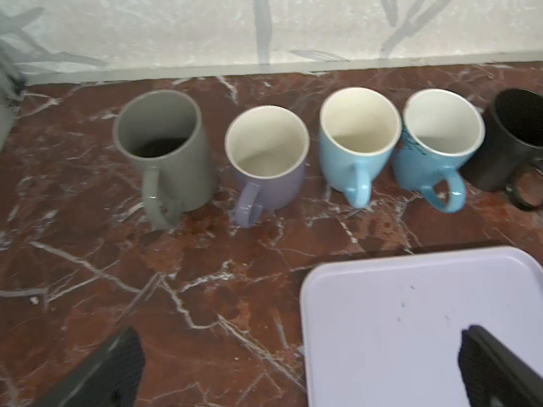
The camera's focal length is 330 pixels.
From the camera's view, does putting your hand on the right side of the light blue mug located at (352, 155) and pushing move the light blue mug located at (352, 155) toward the black mug located at (509, 155)?
A) yes
B) no
B
A point further along the ray from the light blue mug located at (352, 155) past the black mug located at (509, 155) lies on which side of the black mug located at (509, 155), right or left?
A) right
B) left
A
